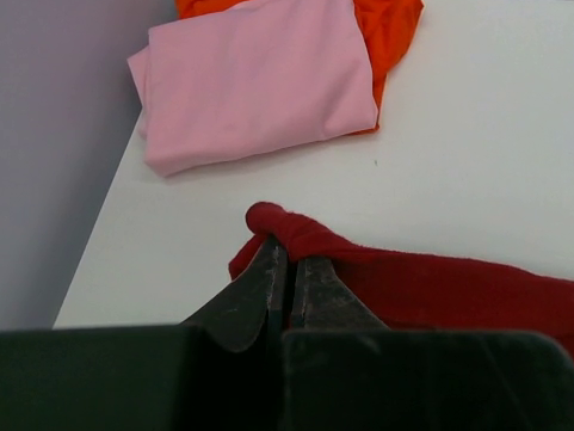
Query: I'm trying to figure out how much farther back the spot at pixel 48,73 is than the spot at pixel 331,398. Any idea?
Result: 0.423 m.
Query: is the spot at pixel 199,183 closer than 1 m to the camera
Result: Yes.
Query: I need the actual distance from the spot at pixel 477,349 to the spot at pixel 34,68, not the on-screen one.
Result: 0.498 m.
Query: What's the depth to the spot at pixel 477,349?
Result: 0.033 m.
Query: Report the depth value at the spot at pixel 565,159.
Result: 0.430 m.
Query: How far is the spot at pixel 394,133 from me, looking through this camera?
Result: 0.474 m.
